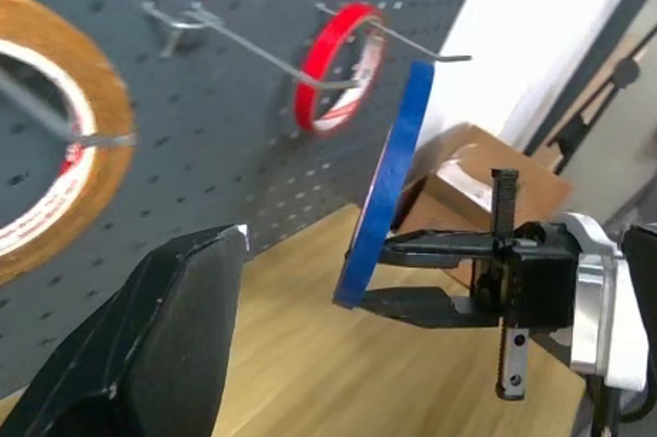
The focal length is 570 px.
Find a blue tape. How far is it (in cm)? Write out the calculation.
Position in the image: (379, 207)
Endpoints: (346, 307), (428, 62)
Size in the image = sqrt((428 - 346)^2 + (307 - 62)^2) = 258 px
Actual size ≈ 11.7 cm
Distance from the camera = focal length * actual size / size in the image = 570 * 11.7 / 258 = 25.8 cm
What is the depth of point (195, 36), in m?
0.26
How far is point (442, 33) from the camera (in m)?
0.52
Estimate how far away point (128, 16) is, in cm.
22.0
